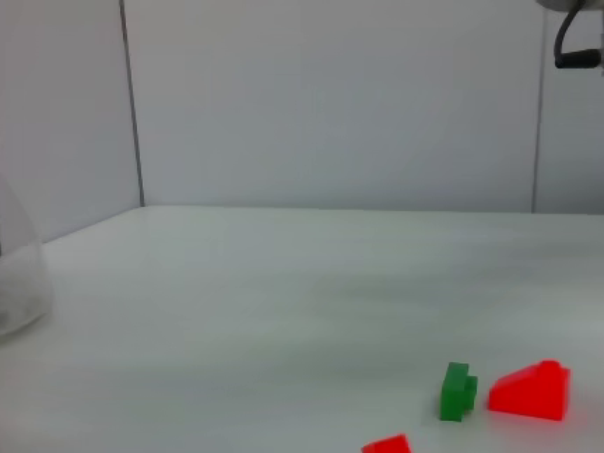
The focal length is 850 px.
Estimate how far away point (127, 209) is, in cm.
85.5
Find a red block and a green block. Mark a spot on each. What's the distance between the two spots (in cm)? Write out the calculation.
Red block: at (536, 390), depth ≈ 37.3 cm
Green block: at (459, 387), depth ≈ 37.0 cm
Gap in the image plane ≈ 3.4 cm
Depth gap = 37.3 − 37.0 = 0.3 cm
Distance = √(gap in the image plane² + depth gap²) = √(3.4² + 0.3²) = 3.4 cm
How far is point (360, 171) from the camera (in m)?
0.81
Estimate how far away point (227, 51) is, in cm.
80.6
